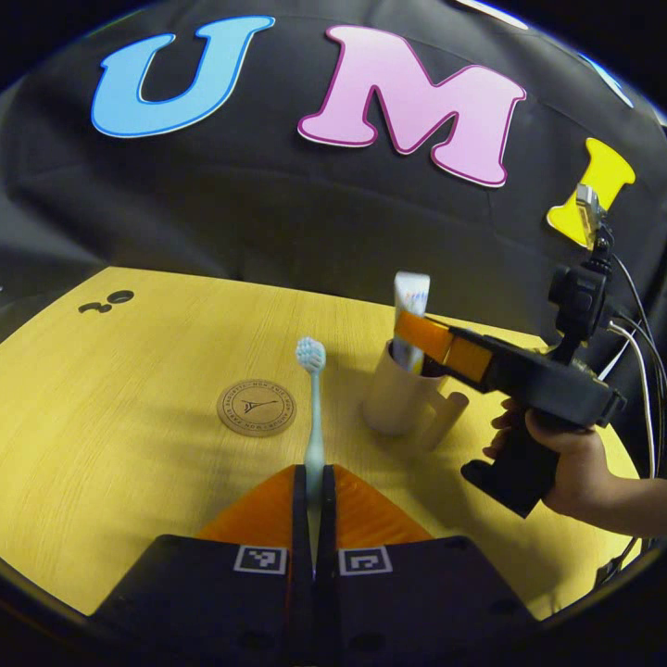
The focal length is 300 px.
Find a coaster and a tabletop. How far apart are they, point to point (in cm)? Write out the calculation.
Coaster: pixel (256, 408), depth ≈ 32.2 cm
Tabletop: pixel (96, 417), depth ≈ 25.1 cm
Offset across the image ≈ 17.5 cm
Depth offset = 32.2 - 25.1 = 7.1 cm
Straight-line distance = √(offset across the image² + depth offset²) = √(17.5² + 7.1²) = 18.9 cm
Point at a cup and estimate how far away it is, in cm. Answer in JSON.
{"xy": [395, 404], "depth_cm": 28.4}
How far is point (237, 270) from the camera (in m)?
0.560
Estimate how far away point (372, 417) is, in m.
0.314
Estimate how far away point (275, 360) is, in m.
0.401
